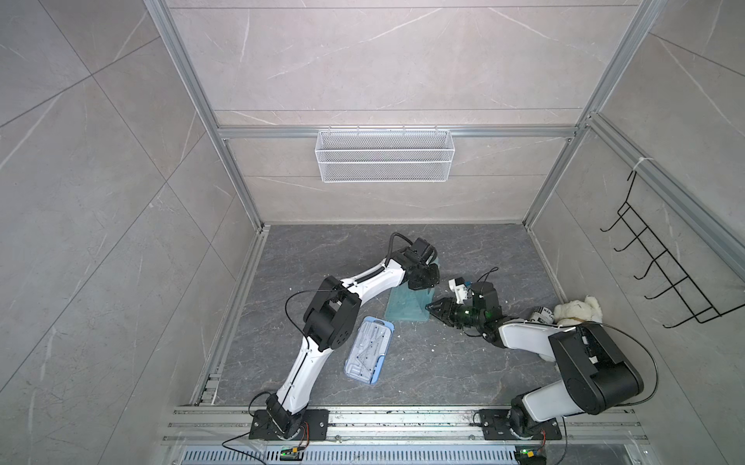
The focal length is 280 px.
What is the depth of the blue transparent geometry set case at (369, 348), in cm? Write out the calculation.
Edge pixels: (357, 380), (381, 317)
Actual size ~ 20.2 cm
Size in pixels = sqrt((381 - 357)**2 + (380 - 317)**2) = 67 px
Distance = focal length * actual size / size in pixels = 280 * 20.2 / 67 = 84.4 cm
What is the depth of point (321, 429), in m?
0.747
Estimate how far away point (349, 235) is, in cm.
119.3
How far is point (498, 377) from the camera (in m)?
0.833
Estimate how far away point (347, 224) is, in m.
1.246
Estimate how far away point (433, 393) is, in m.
0.803
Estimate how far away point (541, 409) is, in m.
0.601
